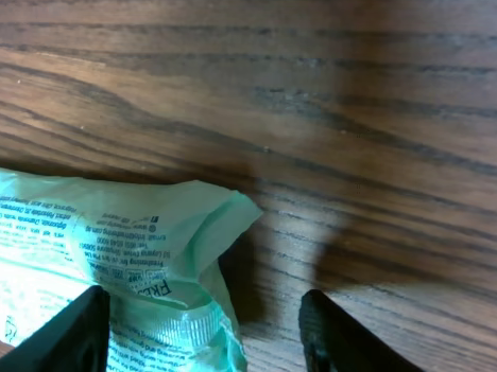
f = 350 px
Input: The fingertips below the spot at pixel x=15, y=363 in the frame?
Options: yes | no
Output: no
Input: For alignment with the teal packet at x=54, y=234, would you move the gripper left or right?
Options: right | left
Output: left
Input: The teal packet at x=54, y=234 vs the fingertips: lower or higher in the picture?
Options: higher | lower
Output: higher
